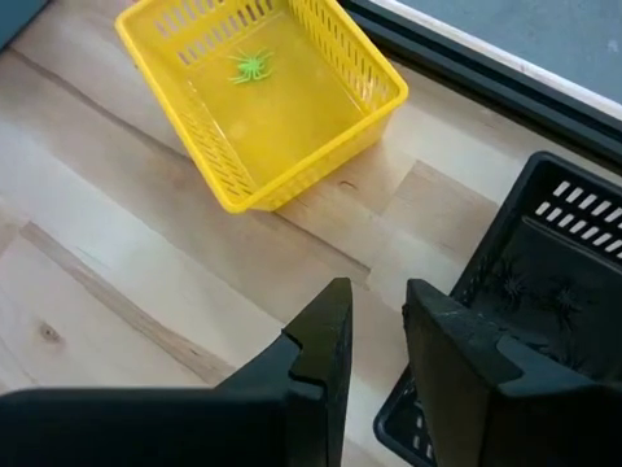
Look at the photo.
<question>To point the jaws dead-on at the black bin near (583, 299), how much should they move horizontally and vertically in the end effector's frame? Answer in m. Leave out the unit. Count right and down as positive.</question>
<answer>[0.120, 0.061]</answer>
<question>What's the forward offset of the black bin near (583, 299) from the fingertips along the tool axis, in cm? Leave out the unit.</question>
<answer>10.9</answer>
